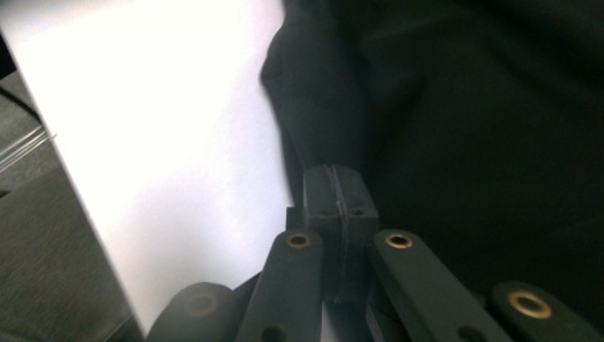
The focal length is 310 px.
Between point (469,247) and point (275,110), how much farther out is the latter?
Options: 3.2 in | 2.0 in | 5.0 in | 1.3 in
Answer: 1.3 in
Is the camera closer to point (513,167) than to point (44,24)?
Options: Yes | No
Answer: Yes
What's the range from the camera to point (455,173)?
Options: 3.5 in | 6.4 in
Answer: 6.4 in
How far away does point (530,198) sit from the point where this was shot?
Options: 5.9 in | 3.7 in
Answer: 5.9 in
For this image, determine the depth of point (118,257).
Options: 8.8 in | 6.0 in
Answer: 6.0 in
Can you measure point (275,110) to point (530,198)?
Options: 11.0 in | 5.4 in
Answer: 5.4 in
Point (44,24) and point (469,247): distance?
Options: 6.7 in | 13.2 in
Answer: 13.2 in
